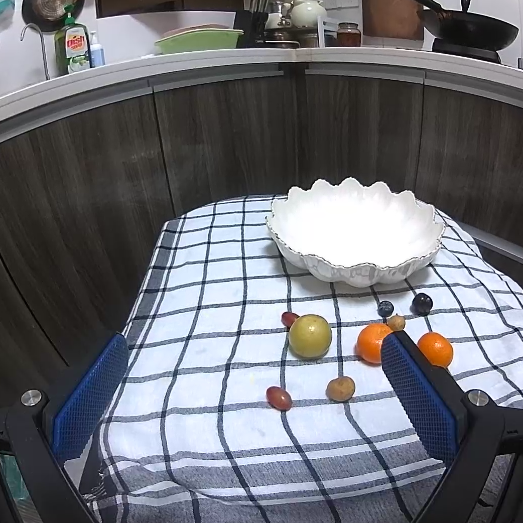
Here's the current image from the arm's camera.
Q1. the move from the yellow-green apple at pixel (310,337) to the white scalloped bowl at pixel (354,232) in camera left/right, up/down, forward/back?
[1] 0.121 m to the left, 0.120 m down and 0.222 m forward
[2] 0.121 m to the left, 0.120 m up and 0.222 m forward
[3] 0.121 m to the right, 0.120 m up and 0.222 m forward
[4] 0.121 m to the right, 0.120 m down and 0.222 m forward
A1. 3

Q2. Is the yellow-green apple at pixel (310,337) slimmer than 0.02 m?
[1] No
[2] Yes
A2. 1

